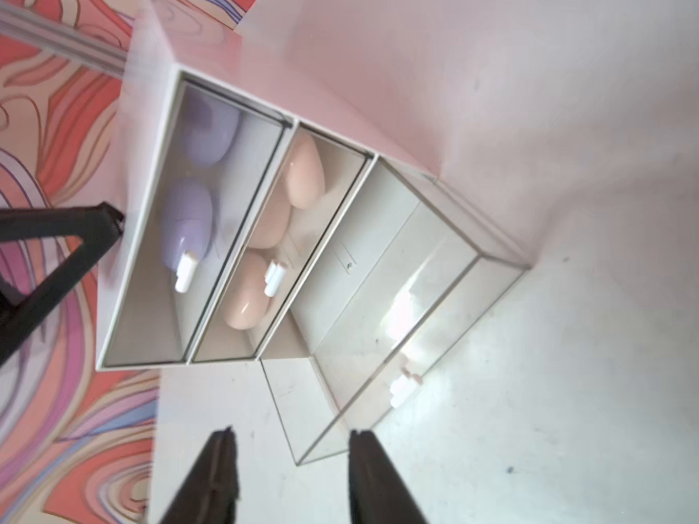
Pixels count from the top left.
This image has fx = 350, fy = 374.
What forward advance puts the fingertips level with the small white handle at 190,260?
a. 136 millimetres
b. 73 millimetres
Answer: b. 73 millimetres
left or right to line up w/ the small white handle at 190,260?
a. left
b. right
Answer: a. left
